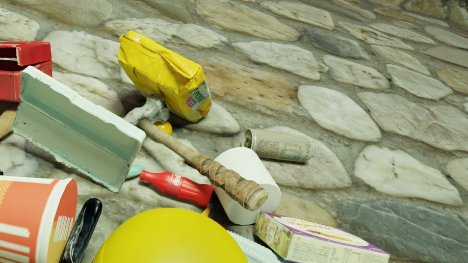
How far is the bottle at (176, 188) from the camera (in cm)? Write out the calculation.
Edges: (139, 173), (211, 197)
Physical size across the view ≈ 12.1 cm
Apparent size = √((211 − 139)² + (197 − 173)²) = 76 px
Focal length ≈ 470 px
Depth = focal length × physical size / apparent size = 470 × 12.1 / 76 = 74.8 cm
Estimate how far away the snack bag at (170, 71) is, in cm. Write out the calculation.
Edges: (118, 53), (211, 102)
Physical size across the view ≈ 20.0 cm
Apparent size = √((211 − 118)² + (102 − 53)²) = 105 px
Depth = focal length × physical size / apparent size = 470 × 20.0 / 105 = 89.5 cm
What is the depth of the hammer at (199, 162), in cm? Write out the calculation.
Edges: (140, 106), (266, 199)
Physical size across the view ≈ 25.1 cm
Apparent size = √((266 − 140)² + (199 − 106)²) = 157 px
Depth = focal length × physical size / apparent size = 470 × 25.1 / 157 = 75.1 cm
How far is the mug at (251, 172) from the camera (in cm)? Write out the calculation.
Edges: (215, 158), (255, 222)
Physical size across the view ≈ 12.4 cm
Apparent size = √((255 − 215)² + (222 − 158)²) = 75 px
Depth = focal length × physical size / apparent size = 470 × 12.4 / 75 = 77.7 cm
